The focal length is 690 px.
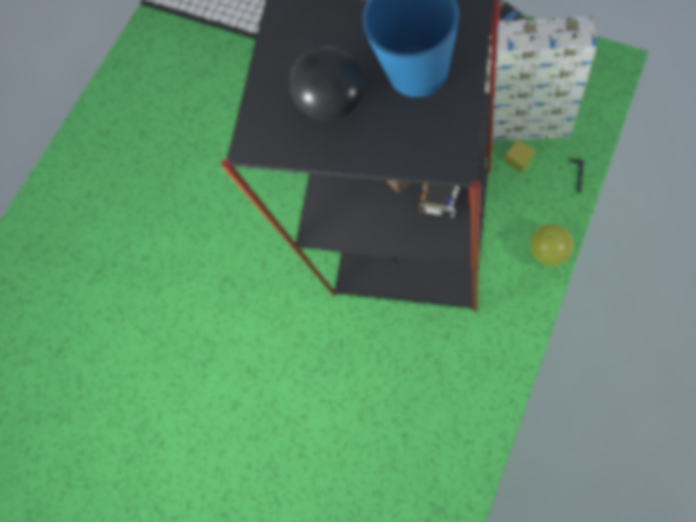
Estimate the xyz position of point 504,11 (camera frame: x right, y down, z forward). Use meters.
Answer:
(0.275, -0.440, 1.161)

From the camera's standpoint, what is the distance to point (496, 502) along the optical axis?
1688 mm

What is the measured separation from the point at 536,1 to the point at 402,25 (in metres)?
1.626

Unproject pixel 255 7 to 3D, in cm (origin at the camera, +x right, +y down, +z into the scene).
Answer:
(-17.8, -49.4, 132.2)

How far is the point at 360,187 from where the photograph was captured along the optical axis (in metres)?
0.905

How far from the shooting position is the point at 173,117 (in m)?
1.303

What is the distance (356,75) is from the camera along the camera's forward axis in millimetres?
594

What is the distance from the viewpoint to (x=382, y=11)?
1.931 ft

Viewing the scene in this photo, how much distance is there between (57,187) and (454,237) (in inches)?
31.33

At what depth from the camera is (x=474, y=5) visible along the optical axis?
65.0 centimetres

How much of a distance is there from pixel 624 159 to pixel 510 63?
1064mm

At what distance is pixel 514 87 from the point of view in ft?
3.286

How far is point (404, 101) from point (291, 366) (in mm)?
609

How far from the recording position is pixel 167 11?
1.359 m

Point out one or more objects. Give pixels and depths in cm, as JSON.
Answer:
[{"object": "box", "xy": [540, 77], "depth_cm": 97.1}, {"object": "cup", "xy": [412, 29], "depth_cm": 62.4}]
